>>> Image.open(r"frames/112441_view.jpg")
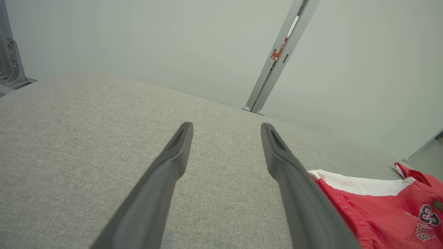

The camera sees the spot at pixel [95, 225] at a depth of 146 mm.
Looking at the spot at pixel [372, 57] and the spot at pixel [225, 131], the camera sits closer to the spot at pixel [225, 131].
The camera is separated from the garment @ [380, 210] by 277 mm.
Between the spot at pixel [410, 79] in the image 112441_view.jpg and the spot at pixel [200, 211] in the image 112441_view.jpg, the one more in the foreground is the spot at pixel [200, 211] in the image 112441_view.jpg.
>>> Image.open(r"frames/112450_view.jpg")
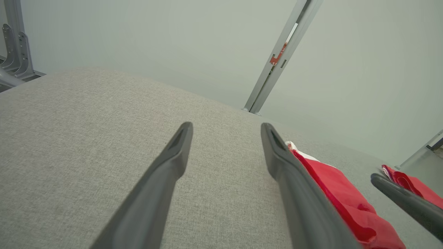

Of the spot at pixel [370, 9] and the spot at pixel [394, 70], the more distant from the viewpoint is the spot at pixel [394, 70].
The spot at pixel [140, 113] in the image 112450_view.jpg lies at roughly 293 mm from the camera.
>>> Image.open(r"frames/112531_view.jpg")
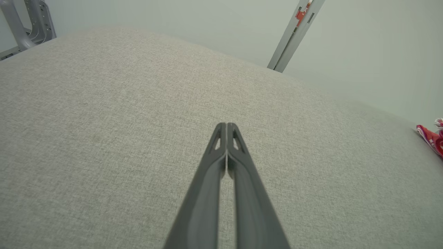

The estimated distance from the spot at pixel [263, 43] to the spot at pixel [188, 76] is 507 mm.
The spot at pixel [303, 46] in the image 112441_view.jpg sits 619 mm from the camera.
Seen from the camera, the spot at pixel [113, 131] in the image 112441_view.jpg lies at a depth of 238 mm.
